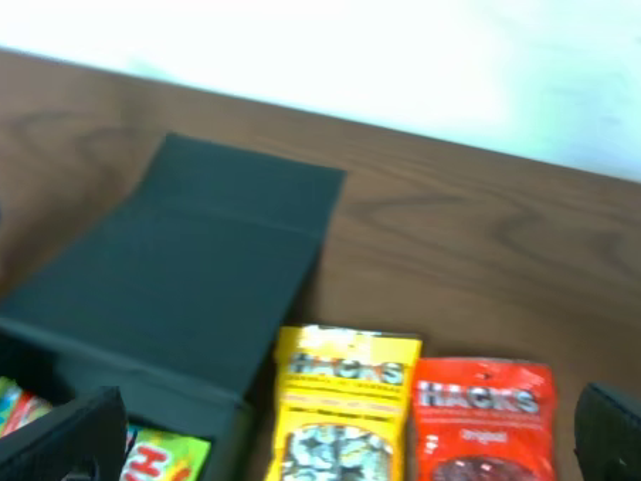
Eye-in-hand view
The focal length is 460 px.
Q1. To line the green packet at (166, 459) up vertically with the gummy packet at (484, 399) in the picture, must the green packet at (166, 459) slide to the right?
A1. yes

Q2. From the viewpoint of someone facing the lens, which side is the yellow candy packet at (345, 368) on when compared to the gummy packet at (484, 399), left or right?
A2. right

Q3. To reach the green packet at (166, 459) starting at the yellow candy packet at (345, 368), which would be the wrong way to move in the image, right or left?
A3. right

